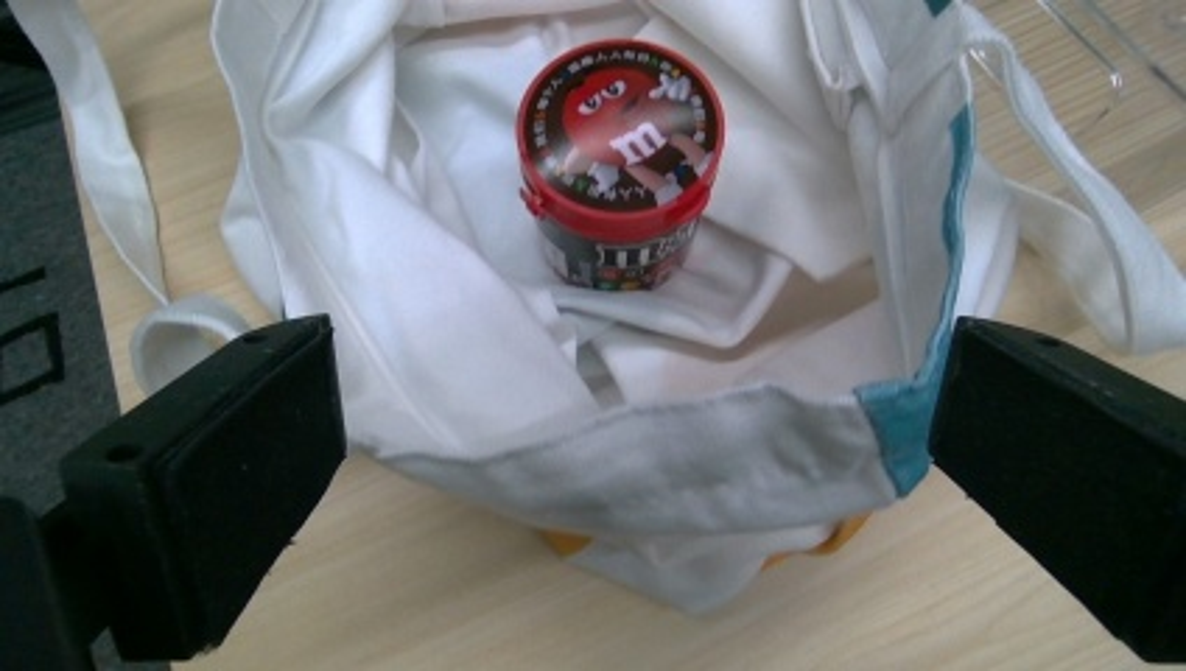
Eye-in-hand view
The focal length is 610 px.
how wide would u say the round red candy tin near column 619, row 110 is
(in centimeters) Just about 6cm.
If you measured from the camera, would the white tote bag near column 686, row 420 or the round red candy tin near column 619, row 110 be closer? It's the white tote bag.
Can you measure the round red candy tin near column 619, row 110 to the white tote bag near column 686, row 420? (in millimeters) Best guess: 102mm.
